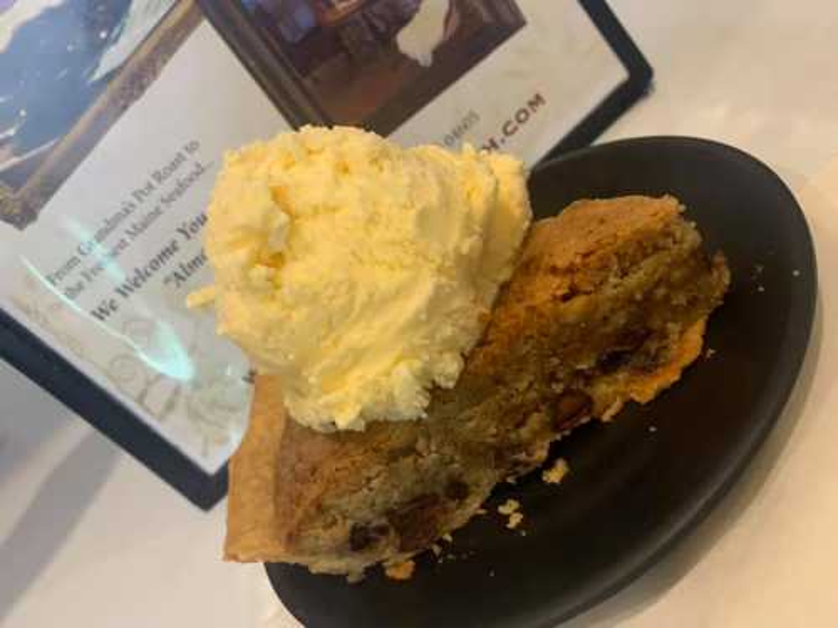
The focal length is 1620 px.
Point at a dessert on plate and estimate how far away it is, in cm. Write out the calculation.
Pixel: (429, 335)
Endpoints: (253, 401), (696, 240)
Size in the image = √((696 − 253)² + (401 − 240)²) = 471 px
True size ≈ 10.2 cm
Distance from the camera = focal length × true size ÷ size in the image = 1620 × 10.2 ÷ 471 = 35.1 cm
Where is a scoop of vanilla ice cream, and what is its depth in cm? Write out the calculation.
Pixel: (359, 265)
Endpoints: (195, 298), (530, 211)
Size in the image = √((530 − 195)² + (298 − 211)²) = 346 px
True size ≈ 7.2 cm
Distance from the camera = focal length × true size ÷ size in the image = 1620 × 7.2 ÷ 346 = 33.7 cm
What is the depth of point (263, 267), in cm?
33.2
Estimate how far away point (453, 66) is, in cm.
42.7
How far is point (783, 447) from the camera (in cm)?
32.7
